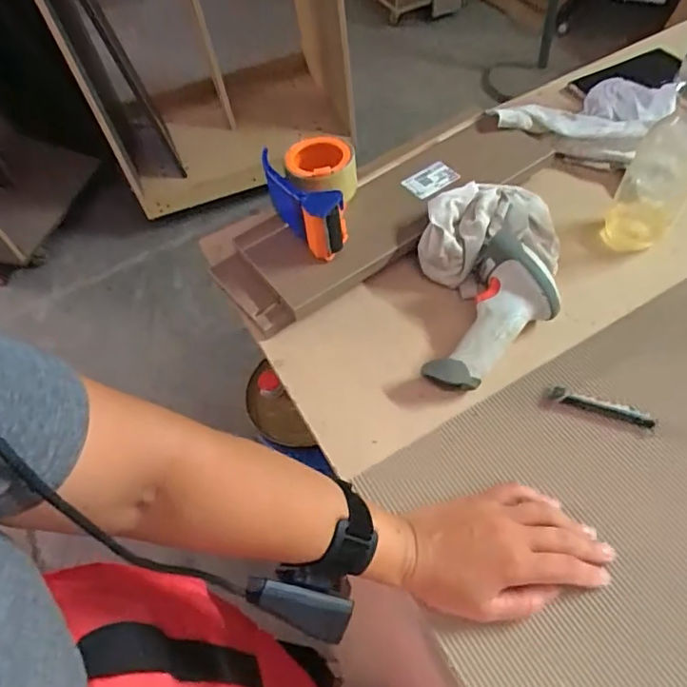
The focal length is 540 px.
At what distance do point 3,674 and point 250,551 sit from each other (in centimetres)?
15.5

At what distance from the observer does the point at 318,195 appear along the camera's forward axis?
542 mm

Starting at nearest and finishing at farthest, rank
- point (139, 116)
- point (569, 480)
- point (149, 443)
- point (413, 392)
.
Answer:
point (149, 443), point (569, 480), point (413, 392), point (139, 116)

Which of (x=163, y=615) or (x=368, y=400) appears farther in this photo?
(x=368, y=400)

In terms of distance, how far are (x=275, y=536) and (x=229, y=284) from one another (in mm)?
313

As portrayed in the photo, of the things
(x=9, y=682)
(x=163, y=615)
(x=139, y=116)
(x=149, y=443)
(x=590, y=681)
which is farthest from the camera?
(x=139, y=116)

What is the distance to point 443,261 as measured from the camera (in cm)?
56.4

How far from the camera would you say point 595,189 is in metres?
0.634

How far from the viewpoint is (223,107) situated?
5.746 feet

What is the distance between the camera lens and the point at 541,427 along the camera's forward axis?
48.1 cm

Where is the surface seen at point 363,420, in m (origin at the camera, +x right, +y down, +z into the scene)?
(0.018, 0.071, 0.501)

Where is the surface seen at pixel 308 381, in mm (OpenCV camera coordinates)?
(-34, 37, 527)

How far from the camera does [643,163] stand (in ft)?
1.839

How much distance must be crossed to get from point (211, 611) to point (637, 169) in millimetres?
620

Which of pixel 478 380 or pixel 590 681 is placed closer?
pixel 590 681

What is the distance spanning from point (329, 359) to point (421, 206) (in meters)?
0.215

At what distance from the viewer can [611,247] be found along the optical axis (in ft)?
1.948

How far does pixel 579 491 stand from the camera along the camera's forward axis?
453 millimetres

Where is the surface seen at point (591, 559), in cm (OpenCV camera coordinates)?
(18.4, 16.0, 40.1)

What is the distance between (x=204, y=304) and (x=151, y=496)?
1.341 metres

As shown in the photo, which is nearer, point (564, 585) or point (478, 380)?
point (564, 585)

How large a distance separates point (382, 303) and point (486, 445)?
188 mm

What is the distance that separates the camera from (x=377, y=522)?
379 millimetres
